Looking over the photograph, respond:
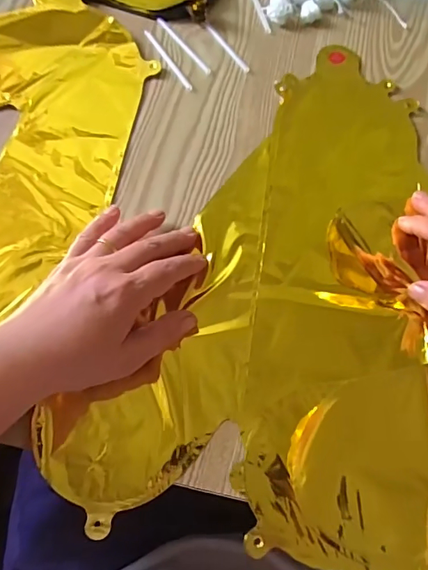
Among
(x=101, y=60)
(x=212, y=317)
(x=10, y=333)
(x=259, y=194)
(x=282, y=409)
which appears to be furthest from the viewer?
(x=101, y=60)

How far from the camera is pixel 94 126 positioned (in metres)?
0.41

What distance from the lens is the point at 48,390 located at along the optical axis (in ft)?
0.89

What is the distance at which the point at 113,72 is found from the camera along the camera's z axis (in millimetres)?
428

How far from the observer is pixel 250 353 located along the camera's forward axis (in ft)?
1.05

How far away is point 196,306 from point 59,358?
109mm

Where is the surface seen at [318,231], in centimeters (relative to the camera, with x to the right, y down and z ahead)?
(8.5, -4.3, 37.0)

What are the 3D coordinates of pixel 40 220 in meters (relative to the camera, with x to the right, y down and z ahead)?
(-0.138, -0.051, 0.368)

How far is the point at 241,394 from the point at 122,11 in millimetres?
388

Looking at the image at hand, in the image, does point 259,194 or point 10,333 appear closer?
point 10,333

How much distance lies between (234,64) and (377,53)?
0.463 feet

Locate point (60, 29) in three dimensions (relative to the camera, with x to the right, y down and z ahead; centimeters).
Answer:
(-14.3, -23.8, 43.9)

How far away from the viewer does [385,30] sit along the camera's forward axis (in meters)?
0.46

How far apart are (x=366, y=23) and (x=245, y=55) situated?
134mm

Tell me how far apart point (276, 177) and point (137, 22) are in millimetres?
220

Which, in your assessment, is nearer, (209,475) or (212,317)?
(209,475)

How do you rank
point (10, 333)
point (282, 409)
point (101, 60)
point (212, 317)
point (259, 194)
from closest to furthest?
point (10, 333) < point (282, 409) < point (212, 317) < point (259, 194) < point (101, 60)

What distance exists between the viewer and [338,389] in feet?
1.02

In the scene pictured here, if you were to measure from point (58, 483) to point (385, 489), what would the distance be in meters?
0.21

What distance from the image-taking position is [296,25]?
45.8 centimetres

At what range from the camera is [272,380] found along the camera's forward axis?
1.025 ft

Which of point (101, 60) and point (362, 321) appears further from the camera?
point (101, 60)

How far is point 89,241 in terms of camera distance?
32.6cm
